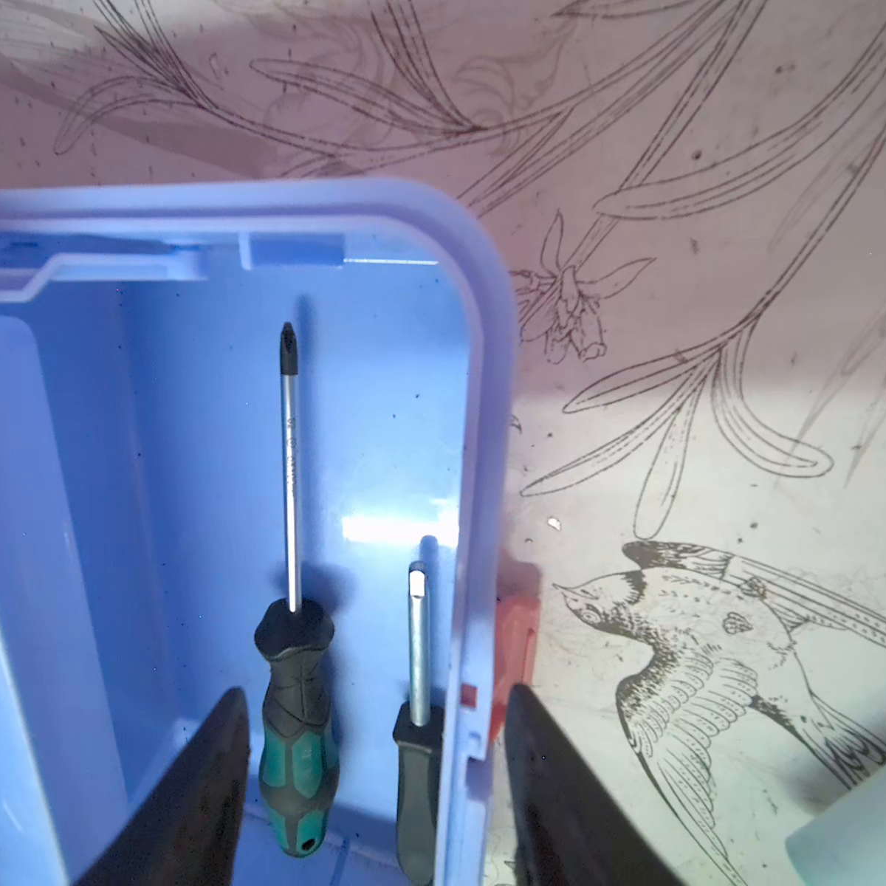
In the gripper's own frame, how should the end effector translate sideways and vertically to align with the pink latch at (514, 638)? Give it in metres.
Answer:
right 0.046, down 0.046
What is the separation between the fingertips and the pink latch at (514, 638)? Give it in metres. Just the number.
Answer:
0.089
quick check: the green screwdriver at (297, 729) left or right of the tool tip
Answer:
left
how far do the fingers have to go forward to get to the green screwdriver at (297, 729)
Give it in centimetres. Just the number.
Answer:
6.0
